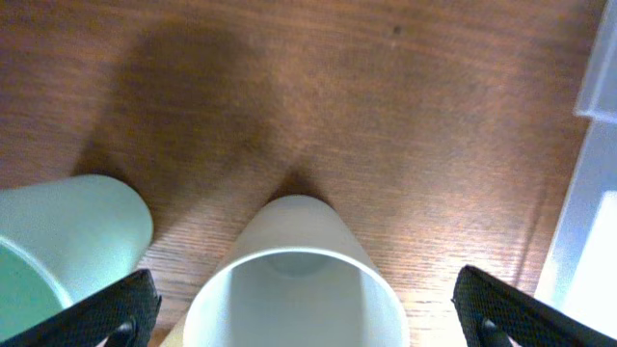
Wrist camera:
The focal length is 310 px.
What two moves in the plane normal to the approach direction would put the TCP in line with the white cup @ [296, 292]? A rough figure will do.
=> You point straight at the white cup @ [296, 292] after moving 6 mm to the left and 62 mm down.
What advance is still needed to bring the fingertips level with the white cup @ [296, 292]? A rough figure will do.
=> The axial distance from the jaws to the white cup @ [296, 292] is 55 mm.
